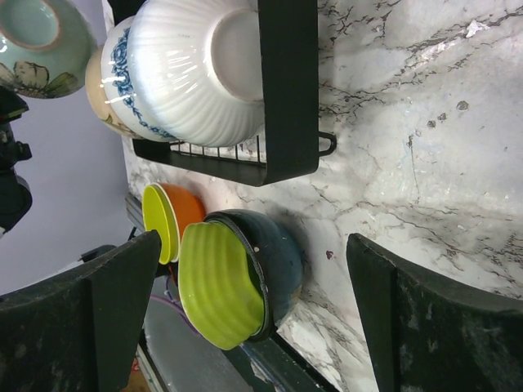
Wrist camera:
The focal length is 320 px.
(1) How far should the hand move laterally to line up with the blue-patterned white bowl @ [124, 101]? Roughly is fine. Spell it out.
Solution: left by one hundred fourteen millimetres
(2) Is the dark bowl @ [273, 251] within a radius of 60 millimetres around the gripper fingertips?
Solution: no
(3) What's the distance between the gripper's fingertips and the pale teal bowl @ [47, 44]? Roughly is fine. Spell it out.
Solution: three hundred twelve millimetres
